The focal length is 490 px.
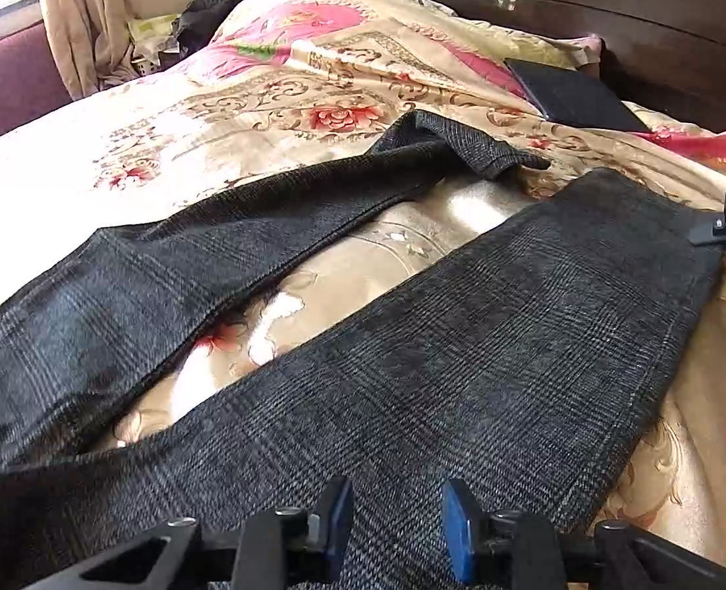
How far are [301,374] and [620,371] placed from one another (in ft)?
0.517

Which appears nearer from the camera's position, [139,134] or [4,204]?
[4,204]

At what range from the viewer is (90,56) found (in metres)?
1.619

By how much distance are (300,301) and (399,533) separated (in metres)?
0.157

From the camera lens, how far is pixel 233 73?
737 millimetres

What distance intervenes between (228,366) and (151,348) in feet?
0.157

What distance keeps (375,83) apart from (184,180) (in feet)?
1.039

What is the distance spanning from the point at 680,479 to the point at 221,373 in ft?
0.745

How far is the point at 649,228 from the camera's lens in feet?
1.128

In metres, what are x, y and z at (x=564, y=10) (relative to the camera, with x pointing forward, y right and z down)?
(0.760, 0.355, -0.552)

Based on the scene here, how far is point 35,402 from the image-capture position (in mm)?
226

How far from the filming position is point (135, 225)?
357mm

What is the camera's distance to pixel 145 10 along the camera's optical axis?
173.1 centimetres

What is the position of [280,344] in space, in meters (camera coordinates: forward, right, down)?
(0.256, -0.043, 0.025)

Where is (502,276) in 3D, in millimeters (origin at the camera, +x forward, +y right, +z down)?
(293, 84, -13)

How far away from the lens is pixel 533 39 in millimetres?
718

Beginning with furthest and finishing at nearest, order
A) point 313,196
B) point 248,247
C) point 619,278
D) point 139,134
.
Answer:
point 139,134 > point 313,196 > point 248,247 > point 619,278

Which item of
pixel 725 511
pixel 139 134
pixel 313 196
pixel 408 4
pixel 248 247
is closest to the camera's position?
pixel 725 511

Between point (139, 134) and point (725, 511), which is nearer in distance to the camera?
point (725, 511)

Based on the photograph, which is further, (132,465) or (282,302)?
(282,302)

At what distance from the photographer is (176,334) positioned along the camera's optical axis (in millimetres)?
257

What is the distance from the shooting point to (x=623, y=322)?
250 mm

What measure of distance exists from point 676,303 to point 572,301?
7.3 cm
